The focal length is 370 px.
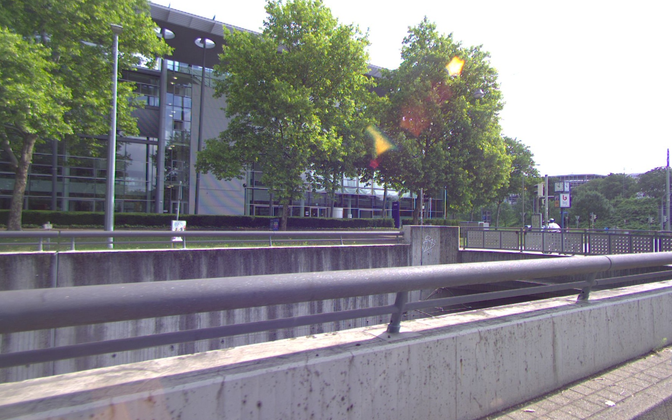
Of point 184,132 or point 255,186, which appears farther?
point 255,186

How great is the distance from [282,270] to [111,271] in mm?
4069

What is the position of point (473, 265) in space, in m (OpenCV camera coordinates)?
(4.74, 1.84, 12.92)

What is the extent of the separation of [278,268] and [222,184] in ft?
113

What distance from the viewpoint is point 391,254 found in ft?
40.0

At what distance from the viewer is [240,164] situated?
82.3 feet

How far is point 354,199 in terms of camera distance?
202ft

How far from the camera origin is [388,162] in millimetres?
30340

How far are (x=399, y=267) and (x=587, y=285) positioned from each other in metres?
5.23

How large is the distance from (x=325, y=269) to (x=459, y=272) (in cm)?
564

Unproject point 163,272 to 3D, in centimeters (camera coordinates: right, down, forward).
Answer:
(-402, 139, 858)

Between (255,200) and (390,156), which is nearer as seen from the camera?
(390,156)

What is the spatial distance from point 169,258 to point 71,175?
3562 centimetres

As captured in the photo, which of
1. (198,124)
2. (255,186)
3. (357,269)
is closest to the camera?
(357,269)

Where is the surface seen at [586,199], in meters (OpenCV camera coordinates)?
(50.53, -2.03, 75.83)

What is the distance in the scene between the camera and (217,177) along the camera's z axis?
41.9 meters

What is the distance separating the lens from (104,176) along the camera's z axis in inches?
1478

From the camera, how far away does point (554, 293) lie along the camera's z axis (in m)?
17.3

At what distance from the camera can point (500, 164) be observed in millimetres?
30069

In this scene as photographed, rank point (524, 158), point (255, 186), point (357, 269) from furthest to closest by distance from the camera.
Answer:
1. point (524, 158)
2. point (255, 186)
3. point (357, 269)

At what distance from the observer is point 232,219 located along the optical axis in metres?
31.3

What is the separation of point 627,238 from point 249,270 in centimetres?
1079
